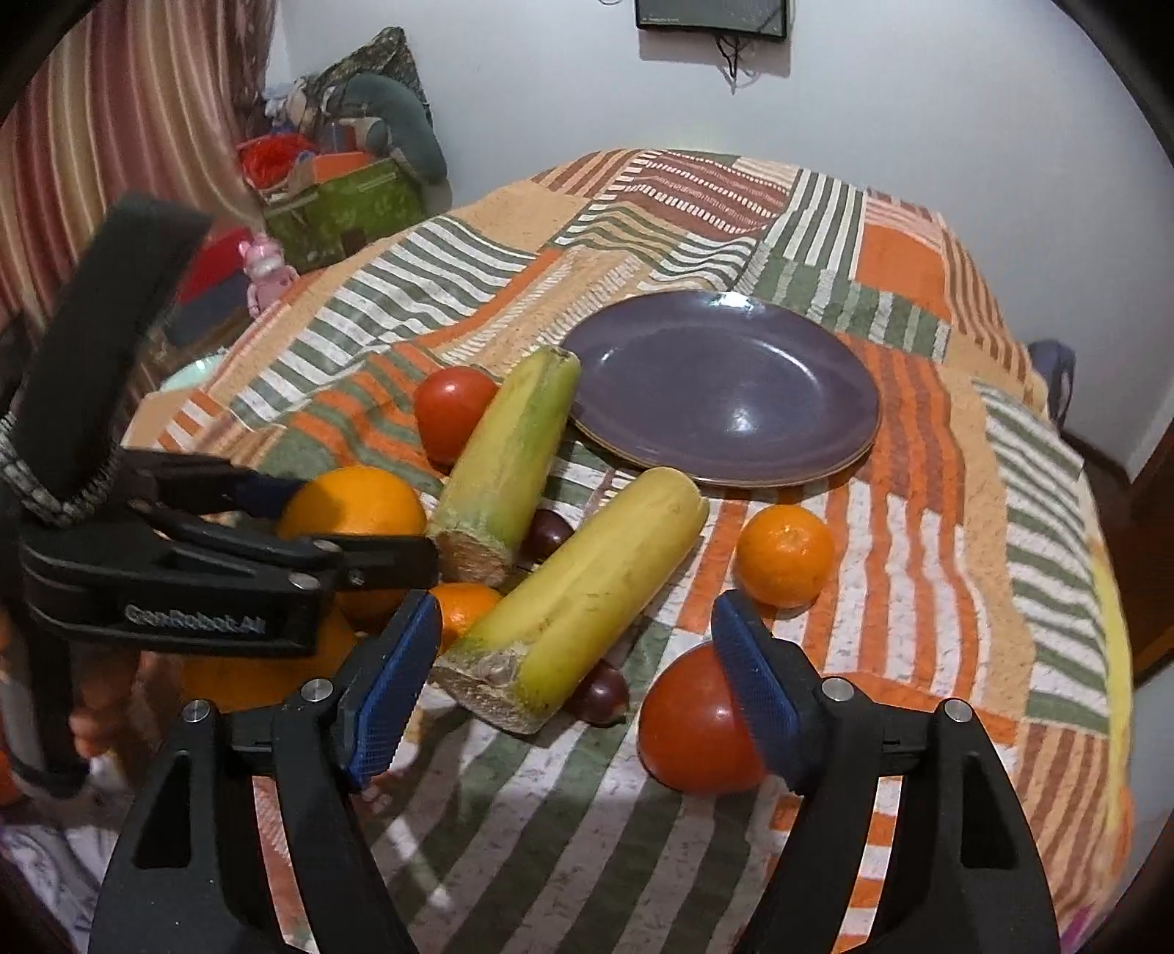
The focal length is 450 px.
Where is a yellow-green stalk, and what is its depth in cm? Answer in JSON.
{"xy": [523, 657], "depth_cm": 10.2}
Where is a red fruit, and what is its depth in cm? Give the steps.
Location: (454, 398)
Endpoints: (423, 447), (470, 368)
Span in pixels = √((470 - 423)² + (447 - 368)²) = 92 px
Real span ≈ 4.6 cm
Depth = focal length · real span / span in pixels = 450 · 4.6 / 92 = 22.5 cm
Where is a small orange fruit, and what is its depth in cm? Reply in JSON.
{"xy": [784, 561], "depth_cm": 14.1}
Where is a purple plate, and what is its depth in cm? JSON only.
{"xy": [727, 389], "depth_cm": 24.1}
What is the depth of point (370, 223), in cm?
121.2
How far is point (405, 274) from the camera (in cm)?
35.4
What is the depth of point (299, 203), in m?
1.05
